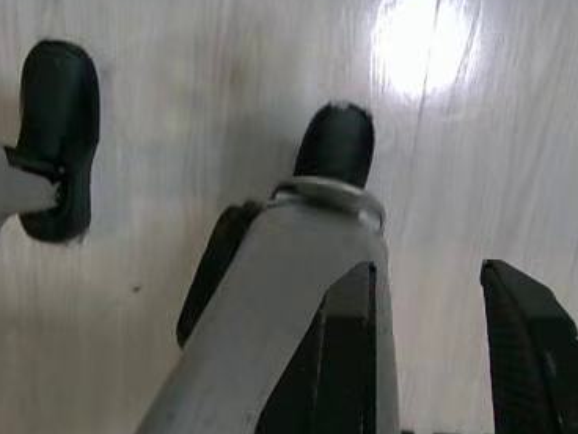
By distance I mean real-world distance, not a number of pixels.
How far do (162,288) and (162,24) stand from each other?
265mm

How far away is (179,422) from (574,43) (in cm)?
57.2

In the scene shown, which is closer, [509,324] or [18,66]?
[509,324]

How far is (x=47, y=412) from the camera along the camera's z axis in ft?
2.400

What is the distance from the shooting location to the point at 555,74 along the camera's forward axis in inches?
23.33

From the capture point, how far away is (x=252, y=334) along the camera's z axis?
176 mm

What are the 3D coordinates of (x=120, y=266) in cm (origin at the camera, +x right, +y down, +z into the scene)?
(-17.1, 5.0, 67.9)

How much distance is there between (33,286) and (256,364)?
585 mm

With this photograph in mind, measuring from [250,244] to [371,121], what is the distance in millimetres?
406

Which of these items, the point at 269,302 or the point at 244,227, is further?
the point at 244,227

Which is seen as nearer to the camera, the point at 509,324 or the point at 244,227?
the point at 509,324

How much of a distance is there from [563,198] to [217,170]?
35.3cm

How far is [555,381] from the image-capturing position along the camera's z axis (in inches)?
2.92

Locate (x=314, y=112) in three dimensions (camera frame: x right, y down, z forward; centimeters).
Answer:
(2.6, -10.3, 62.5)

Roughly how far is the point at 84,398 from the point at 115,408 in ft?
0.114

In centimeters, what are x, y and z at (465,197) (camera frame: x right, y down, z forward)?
(18.1, -2.0, 63.3)

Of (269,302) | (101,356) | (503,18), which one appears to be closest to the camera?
(269,302)

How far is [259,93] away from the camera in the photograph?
24.52 inches

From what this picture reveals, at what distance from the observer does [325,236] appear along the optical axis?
0.246 m

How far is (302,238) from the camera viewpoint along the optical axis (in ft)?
0.785

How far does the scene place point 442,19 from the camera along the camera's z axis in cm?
59.2

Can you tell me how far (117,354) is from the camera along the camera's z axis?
27.78 inches

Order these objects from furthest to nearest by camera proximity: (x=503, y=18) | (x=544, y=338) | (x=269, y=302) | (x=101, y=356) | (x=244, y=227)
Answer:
(x=101, y=356) > (x=503, y=18) > (x=244, y=227) > (x=269, y=302) > (x=544, y=338)
